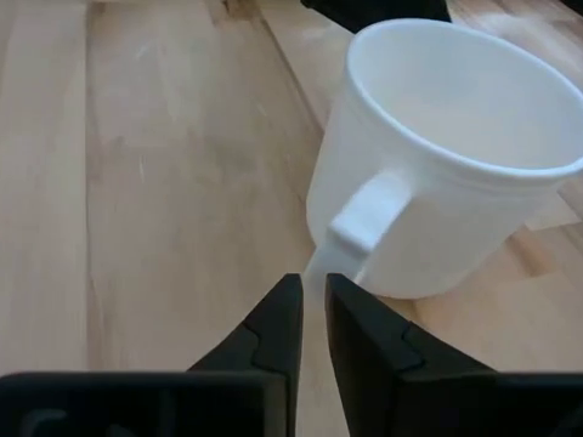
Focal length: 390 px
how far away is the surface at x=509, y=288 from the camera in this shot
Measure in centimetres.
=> 20.1 cm.
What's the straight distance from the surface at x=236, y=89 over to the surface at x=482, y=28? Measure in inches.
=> 11.5 in.
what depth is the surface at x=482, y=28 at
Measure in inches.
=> 15.9 in.
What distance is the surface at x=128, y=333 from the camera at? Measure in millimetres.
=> 151 mm.
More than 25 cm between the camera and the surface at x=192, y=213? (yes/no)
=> No.
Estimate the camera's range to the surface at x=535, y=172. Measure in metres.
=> 0.121 m.
